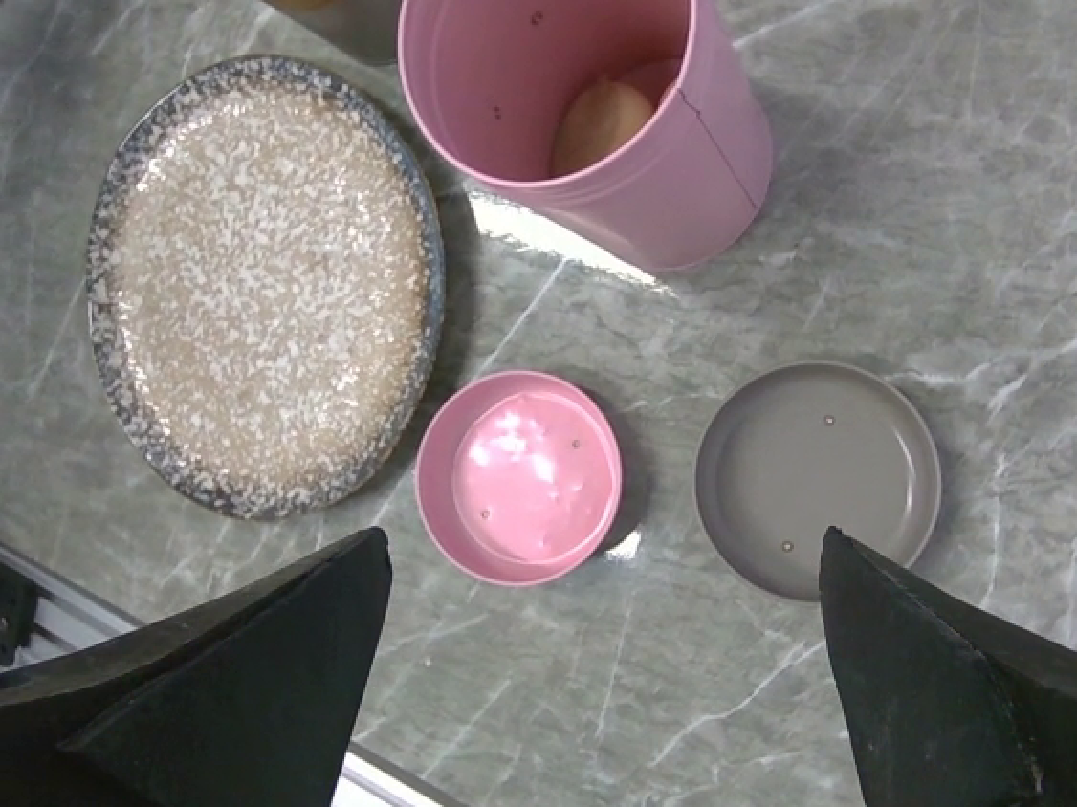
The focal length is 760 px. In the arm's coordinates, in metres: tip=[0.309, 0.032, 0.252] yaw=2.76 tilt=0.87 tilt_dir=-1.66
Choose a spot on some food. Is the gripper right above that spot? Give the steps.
Food: at (609, 109)
Where the gripper would land: (777, 467)
Error right in the image ≈ -0.074 m
Error up in the image ≈ 0.171 m
Image right, in the arm's axes = (cos(yaw), sin(yaw)) = (cos(2.76), sin(2.76)) = (-0.928, 0.372)
Image up, in the arm's axes = (-sin(yaw), cos(yaw)) = (-0.372, -0.928)
Move = error right × image right + error up × image up = -0.074 × (-0.928, 0.372) + 0.171 × (-0.372, -0.928) = (0.005, -0.186) m
Target = tip + move = (0.309, 0.032) + (0.005, -0.186) = (0.314, -0.154) m
Distance to move = √(0.005² + (-0.186)²) = 0.186 m
Lined up (within 0.02 m)? 0.186 ≥ 0.02, so no
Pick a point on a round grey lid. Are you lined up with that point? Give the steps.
Round grey lid: at (817, 448)
Where the gripper would land: (777, 467)
Error right in the image ≈ 0.020 m
Error up in the image ≈ 0.010 m
Image right, in the arm's axes = (cos(yaw), sin(yaw)) = (cos(2.76), sin(2.76)) = (-0.928, 0.372)
Image up, in the arm's axes = (-sin(yaw), cos(yaw)) = (-0.372, -0.928)
Move = error right × image right + error up × image up = 0.020 × (-0.928, 0.372) + 0.010 × (-0.372, -0.928) = (-0.022, -0.002) m
Target = tip + move = (0.309, 0.032) + (-0.022, -0.002) = (0.287, 0.030) m
Distance to move = √((-0.022)² + (-0.002)²) = 0.022 m
Lined up (within 0.02 m)? 0.022 ≥ 0.02, so no
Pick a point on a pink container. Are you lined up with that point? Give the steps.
Pink container: at (517, 458)
Where the gripper would land: (777, 467)
Error right in the image ≈ -0.139 m
Error up in the image ≈ 0.003 m
Image right, in the arm's axes = (cos(yaw), sin(yaw)) = (cos(2.76), sin(2.76)) = (-0.928, 0.372)
Image up, in the arm's axes = (-sin(yaw), cos(yaw)) = (-0.372, -0.928)
Move = error right × image right + error up × image up = -0.139 × (-0.928, 0.372) + 0.003 × (-0.372, -0.928) = (0.128, -0.054) m
Target = tip + move = (0.309, 0.032) + (0.128, -0.054) = (0.437, -0.022) m
Distance to move = √(0.128² + (-0.054)²) = 0.139 m
Lined up (within 0.02 m)? 0.139 ≥ 0.02, so no
